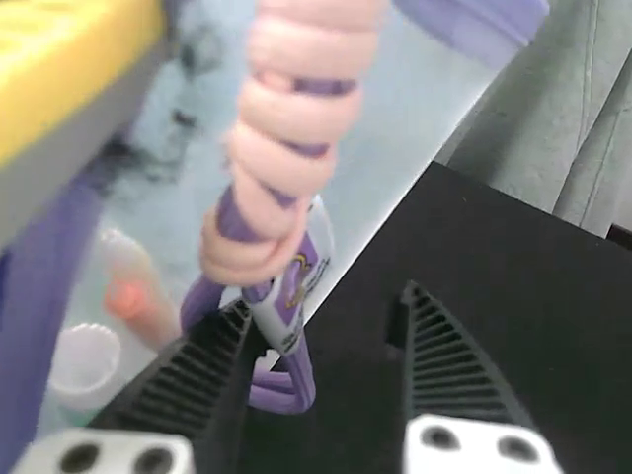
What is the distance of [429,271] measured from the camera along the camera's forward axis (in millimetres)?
328

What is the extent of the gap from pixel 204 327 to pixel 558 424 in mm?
234

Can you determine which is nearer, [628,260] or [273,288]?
[273,288]

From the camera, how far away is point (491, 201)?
1.331 feet

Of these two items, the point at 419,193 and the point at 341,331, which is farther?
the point at 419,193

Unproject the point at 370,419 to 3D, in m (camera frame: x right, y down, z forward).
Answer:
(0.032, 0.099, 0.240)

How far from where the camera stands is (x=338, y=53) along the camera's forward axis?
8.1cm

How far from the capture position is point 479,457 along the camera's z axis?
75 mm

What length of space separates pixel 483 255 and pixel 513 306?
0.165 ft

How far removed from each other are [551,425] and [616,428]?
41 mm

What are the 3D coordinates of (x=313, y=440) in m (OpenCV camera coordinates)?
(0.002, 0.105, 0.228)

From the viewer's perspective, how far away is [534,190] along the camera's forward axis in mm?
609

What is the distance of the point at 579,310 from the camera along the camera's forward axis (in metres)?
0.320

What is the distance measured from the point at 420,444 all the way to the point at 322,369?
18.7 centimetres

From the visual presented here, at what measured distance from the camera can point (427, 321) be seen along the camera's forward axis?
11.2cm

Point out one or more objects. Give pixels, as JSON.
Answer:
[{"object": "pink coiled cord", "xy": [280, 149]}, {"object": "small white tag", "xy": [293, 293]}, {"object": "white cap", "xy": [79, 359]}]

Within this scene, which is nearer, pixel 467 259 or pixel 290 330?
pixel 290 330

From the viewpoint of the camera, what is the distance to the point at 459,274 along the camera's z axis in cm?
33.1
